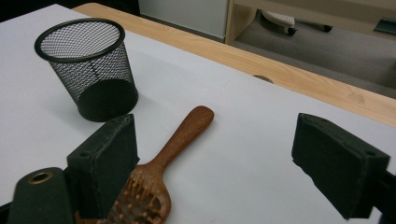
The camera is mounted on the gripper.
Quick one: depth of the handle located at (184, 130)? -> 237 mm
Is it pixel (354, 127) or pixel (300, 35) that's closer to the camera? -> pixel (354, 127)
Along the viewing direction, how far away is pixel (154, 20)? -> 1729 mm
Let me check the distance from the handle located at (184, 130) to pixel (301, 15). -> 1250 mm
